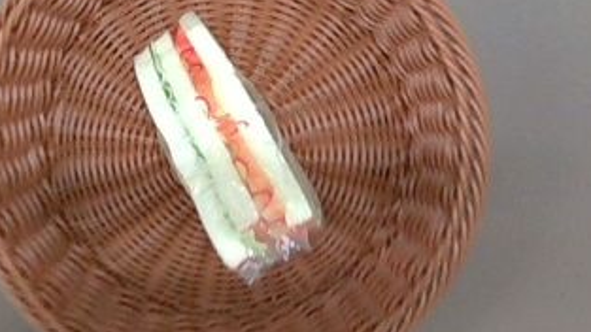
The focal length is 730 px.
Along the camera's viewing axis, the sandwich is 0.355m out.
The width across the sandwich works out to 0.053m.
